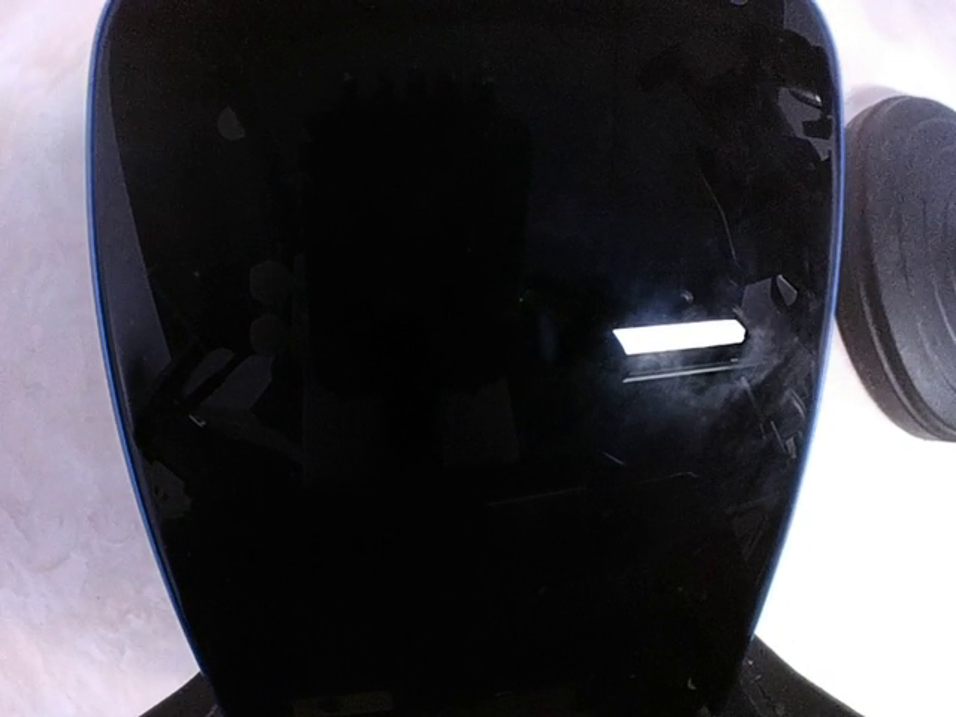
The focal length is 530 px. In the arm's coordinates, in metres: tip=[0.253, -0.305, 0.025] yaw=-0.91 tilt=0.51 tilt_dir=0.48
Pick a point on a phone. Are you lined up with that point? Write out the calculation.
Phone: at (448, 448)
Where the gripper would land: (485, 620)
Gap right in the picture ≈ -0.008 m
Gap up in the picture ≈ 0.040 m
Picture right, in the arm's axes = (cos(yaw), sin(yaw)) = (cos(-0.91), sin(-0.91)) = (0.614, -0.790)
Picture up, in the arm's axes = (-sin(yaw), cos(yaw)) = (0.790, 0.614)
Move = gap right × picture right + gap up × picture up = -0.008 × (0.614, -0.790) + 0.040 × (0.790, 0.614) = (0.027, 0.031) m
Target = tip + move = (0.253, -0.305) + (0.027, 0.031) = (0.280, -0.274) m
Distance to move = √(0.027² + 0.031²) = 0.041 m
Lined up (within 0.02 m)? 0.041 ≥ 0.02, so no
